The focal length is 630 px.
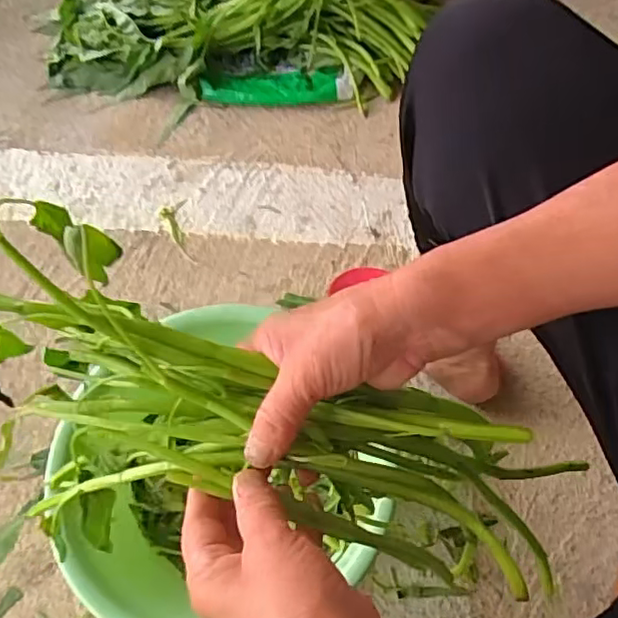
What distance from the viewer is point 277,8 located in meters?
0.909

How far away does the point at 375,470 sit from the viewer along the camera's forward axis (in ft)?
1.138

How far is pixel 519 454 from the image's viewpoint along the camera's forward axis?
2.330ft

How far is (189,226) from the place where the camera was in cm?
89.0

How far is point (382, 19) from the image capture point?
2.965 ft

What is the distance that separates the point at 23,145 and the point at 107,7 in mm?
220

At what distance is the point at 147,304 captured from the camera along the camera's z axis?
84.3 centimetres

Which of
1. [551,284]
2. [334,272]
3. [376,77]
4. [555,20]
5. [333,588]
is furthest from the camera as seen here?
[376,77]

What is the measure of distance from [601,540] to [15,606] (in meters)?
0.658

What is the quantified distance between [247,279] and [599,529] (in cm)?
53.5

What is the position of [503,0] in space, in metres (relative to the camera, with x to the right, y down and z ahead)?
(0.115, -0.178, 0.377)

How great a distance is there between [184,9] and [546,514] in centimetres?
82.4

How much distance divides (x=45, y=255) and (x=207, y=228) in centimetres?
20.7

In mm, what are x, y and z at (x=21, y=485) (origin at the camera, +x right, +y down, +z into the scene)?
(-333, 212, 781)

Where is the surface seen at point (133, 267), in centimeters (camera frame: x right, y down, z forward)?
(-22.0, -4.8, 86.7)

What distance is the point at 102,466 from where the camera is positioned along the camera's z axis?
1.266 ft

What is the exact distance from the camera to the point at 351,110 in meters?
0.947

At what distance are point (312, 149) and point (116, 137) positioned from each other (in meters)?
0.274

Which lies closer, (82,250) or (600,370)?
(82,250)

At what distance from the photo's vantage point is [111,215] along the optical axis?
35.55 inches

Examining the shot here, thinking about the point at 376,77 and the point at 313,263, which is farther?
the point at 376,77

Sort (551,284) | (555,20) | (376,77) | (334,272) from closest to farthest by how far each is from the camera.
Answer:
(551,284) < (555,20) < (334,272) < (376,77)

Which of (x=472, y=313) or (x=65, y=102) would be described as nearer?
(x=472, y=313)
